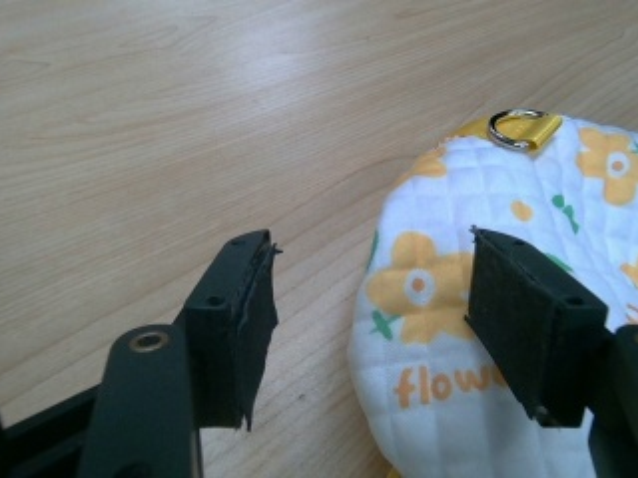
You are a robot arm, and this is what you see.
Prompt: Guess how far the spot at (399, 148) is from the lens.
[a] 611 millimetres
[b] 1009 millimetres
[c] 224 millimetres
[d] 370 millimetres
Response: [c] 224 millimetres

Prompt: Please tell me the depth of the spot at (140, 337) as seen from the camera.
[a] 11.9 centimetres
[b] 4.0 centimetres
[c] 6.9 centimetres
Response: [c] 6.9 centimetres

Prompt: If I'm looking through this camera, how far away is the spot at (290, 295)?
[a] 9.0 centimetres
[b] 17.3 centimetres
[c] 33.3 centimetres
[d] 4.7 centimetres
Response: [b] 17.3 centimetres

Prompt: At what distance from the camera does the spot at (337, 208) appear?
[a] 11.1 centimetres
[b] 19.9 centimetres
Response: [b] 19.9 centimetres

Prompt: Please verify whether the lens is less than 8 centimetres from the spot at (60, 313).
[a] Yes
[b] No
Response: [b] No

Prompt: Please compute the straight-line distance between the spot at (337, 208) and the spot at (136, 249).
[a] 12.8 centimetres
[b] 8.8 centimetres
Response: [b] 8.8 centimetres

